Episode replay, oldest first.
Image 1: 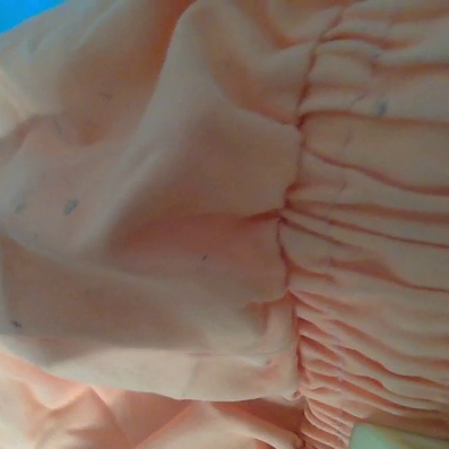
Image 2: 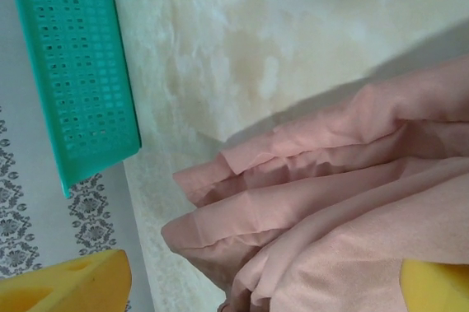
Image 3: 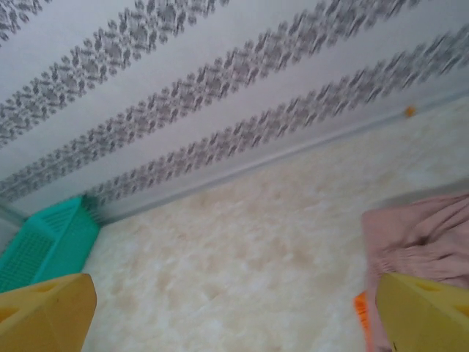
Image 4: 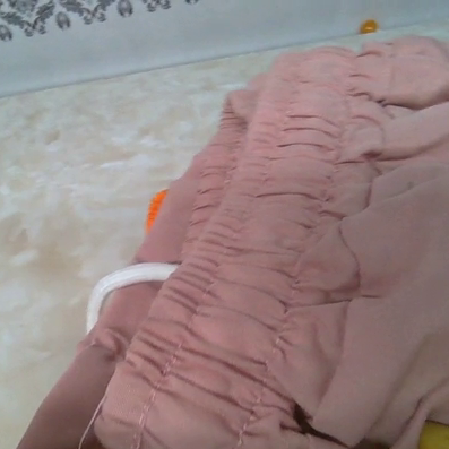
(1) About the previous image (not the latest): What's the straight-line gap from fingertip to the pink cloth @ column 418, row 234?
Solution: 30.4 centimeters
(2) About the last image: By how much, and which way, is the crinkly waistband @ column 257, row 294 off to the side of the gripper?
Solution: 1.9 centimeters right
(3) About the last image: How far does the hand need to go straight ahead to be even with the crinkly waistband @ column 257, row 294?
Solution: 1.6 centimeters
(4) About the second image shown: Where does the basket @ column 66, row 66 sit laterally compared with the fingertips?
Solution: 23.0 centimeters left
